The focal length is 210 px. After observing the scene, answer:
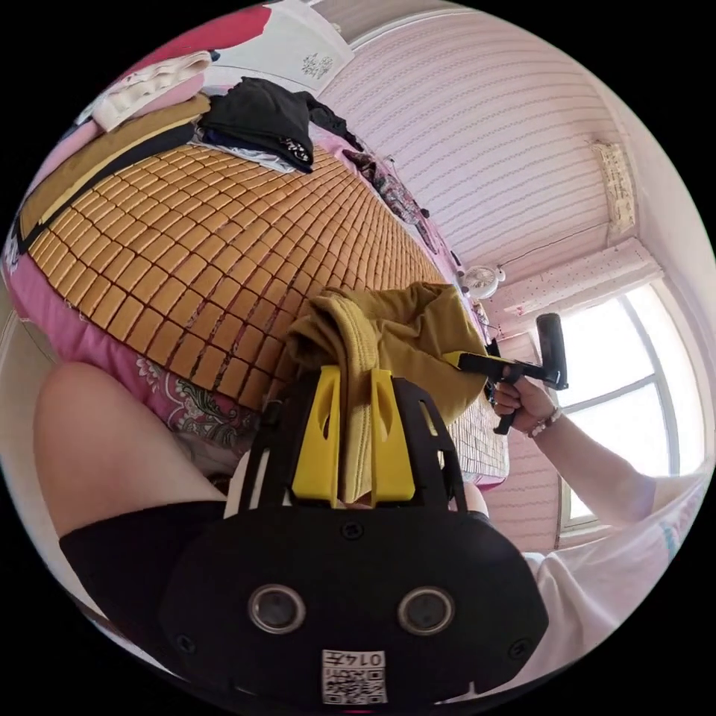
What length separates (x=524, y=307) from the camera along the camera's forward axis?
1.515 m

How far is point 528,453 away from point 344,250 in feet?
5.557

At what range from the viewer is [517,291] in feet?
5.280

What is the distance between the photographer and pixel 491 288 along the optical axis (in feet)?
3.314

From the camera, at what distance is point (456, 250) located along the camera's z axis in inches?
62.56

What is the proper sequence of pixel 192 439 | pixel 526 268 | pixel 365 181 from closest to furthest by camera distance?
pixel 192 439, pixel 365 181, pixel 526 268

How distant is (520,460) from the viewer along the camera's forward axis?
1.163 meters

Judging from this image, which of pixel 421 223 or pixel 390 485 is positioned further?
pixel 421 223

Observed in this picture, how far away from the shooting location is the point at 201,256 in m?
0.152

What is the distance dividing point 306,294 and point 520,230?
6.656ft

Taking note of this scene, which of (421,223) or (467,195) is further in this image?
(467,195)

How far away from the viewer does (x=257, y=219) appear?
0.208 meters

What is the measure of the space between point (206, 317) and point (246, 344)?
1.75 inches

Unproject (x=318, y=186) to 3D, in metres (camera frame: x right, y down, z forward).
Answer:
(-0.090, -0.370, 0.334)

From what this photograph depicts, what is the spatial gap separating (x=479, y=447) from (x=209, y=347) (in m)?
0.705

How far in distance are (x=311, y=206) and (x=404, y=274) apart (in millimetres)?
285

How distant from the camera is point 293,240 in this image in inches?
9.56

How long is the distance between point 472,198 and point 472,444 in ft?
5.645

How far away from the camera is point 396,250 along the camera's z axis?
1.682ft

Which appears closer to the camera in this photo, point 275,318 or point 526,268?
point 275,318

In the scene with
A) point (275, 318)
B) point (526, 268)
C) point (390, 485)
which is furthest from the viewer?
point (526, 268)

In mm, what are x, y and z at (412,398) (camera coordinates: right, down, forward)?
(24, 16, 97)

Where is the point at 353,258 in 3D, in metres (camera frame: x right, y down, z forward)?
(-0.015, -0.188, 0.341)
